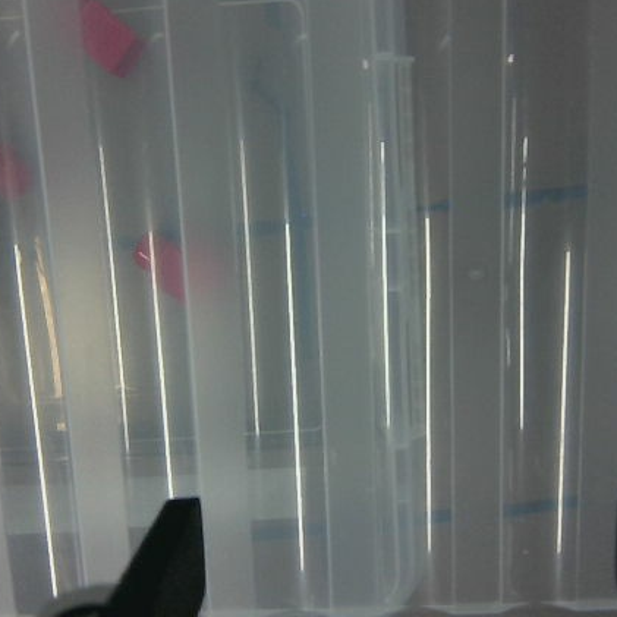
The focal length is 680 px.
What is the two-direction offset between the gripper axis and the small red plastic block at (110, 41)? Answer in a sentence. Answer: Translate 12.2 cm to the left and 14.4 cm up.
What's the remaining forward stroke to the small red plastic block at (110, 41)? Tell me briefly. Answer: Close to 15.4 cm.
